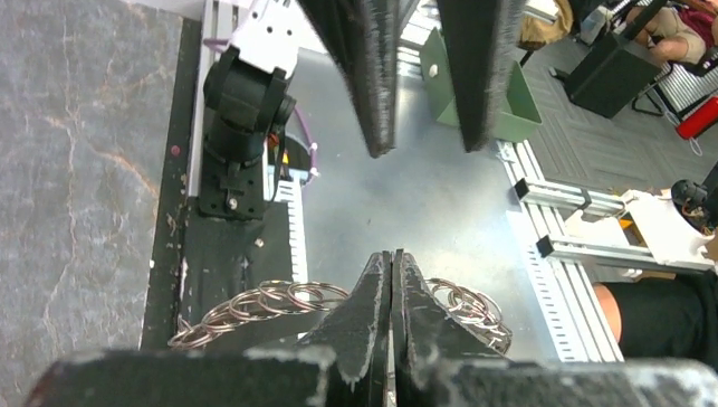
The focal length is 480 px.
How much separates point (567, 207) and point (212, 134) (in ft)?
1.944

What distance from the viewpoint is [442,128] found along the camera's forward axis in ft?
2.676

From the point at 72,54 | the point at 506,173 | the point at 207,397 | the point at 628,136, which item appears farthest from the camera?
the point at 628,136

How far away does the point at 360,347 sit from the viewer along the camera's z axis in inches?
3.04

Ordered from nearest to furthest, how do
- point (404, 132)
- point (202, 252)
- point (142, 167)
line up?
point (202, 252) < point (142, 167) < point (404, 132)

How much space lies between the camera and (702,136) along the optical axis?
3.630m

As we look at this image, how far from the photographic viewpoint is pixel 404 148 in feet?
2.428

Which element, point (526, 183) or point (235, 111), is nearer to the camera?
point (235, 111)

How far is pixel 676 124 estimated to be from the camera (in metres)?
3.658

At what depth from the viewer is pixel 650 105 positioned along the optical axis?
3.619 m

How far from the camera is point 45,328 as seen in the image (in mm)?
415

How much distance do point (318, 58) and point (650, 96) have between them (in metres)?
3.827

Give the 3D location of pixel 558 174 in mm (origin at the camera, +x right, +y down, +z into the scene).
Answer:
(1042, -149, 2432)

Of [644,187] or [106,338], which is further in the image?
[644,187]

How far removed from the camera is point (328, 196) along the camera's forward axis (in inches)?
24.45

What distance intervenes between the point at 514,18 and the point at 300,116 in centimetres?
56.7

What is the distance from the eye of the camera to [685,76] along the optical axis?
12.074 ft

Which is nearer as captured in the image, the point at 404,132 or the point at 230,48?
the point at 230,48

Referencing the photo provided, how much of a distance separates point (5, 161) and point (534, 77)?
3.031m

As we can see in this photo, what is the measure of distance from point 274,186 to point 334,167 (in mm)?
119

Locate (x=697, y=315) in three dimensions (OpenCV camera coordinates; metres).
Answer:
(0.604, 0.201, 0.810)

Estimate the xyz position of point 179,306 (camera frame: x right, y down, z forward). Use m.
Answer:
(-0.168, 0.097, 0.469)

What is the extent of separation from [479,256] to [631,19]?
3205mm
